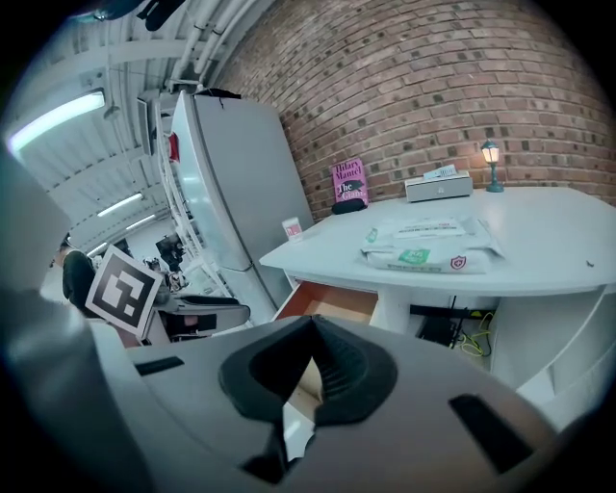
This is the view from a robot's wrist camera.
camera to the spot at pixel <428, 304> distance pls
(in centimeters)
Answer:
~69.4 cm.
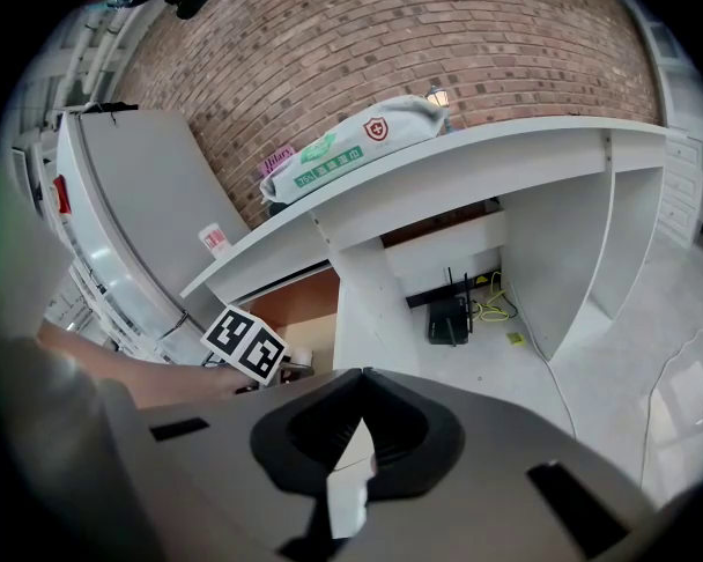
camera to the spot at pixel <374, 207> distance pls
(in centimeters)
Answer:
~21.1 cm.
